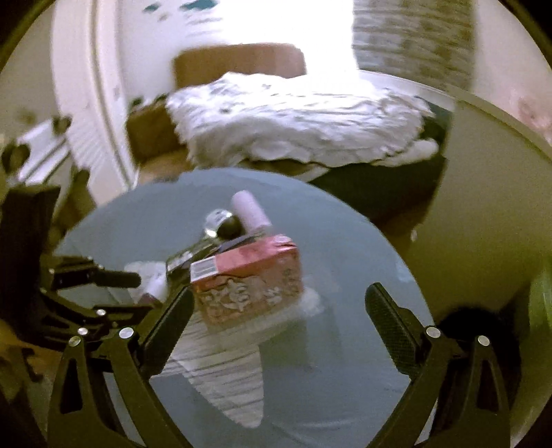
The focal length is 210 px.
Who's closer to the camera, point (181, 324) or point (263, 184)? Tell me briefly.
I'd say point (181, 324).

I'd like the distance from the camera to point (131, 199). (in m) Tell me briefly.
About 0.309 meters from the camera.

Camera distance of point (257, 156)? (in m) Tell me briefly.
Maybe 0.519 meters.

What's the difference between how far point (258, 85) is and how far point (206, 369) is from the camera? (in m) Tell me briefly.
Just about 1.658 meters.

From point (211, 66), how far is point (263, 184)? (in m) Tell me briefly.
About 2.298 meters apart.

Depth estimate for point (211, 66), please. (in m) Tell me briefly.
Close to 1.712 meters.

